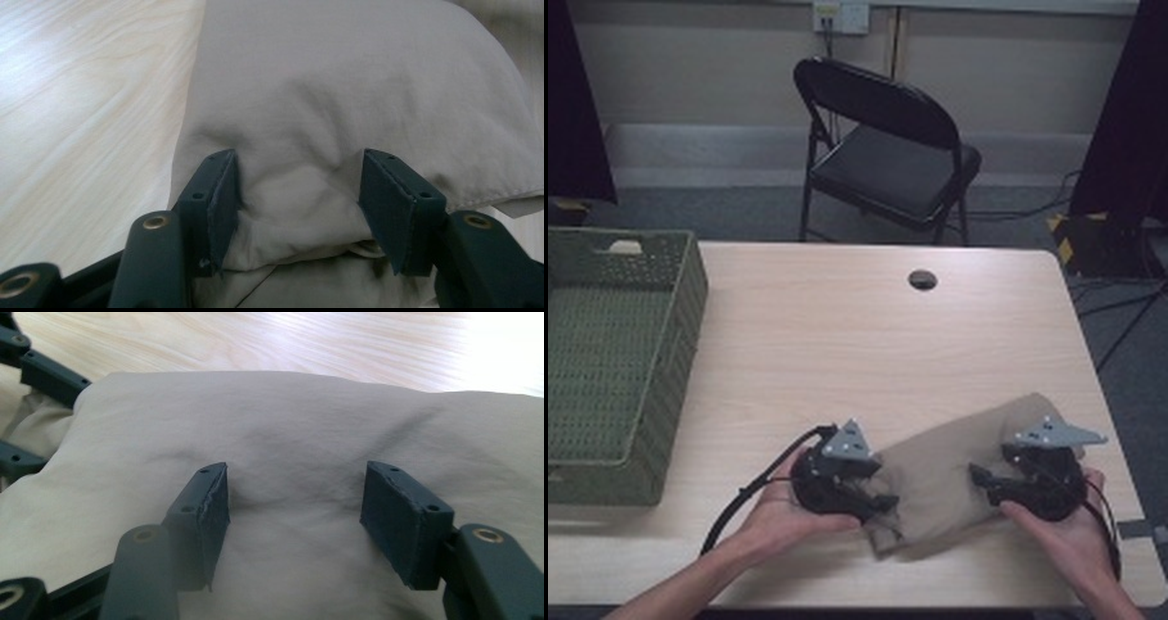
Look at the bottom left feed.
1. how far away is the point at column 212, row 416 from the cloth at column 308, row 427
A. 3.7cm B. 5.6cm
B
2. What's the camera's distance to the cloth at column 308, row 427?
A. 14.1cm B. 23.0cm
A
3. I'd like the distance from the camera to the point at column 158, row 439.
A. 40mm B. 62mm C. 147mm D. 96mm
C
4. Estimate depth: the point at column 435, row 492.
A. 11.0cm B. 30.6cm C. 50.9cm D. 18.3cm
A
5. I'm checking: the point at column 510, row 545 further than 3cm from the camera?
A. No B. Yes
B
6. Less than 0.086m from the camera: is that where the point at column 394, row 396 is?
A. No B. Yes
A
